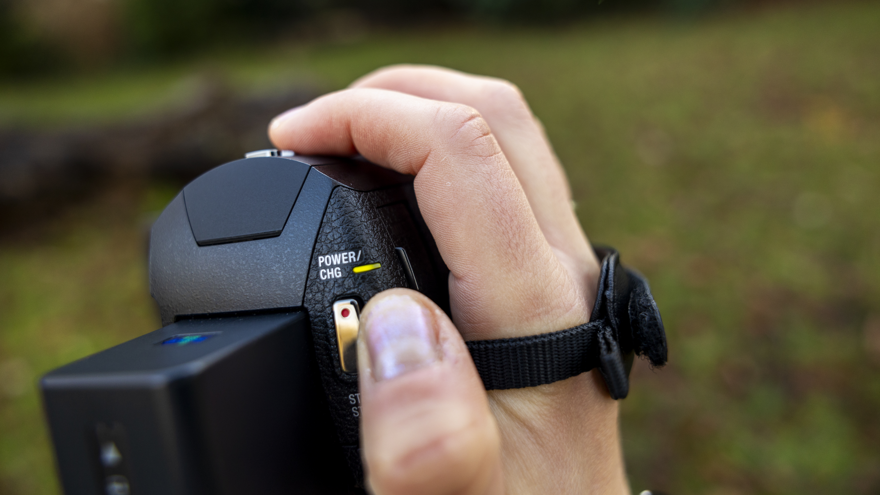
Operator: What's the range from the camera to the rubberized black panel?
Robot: 22.7 cm.
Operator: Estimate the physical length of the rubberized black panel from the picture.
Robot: 4.1 cm.
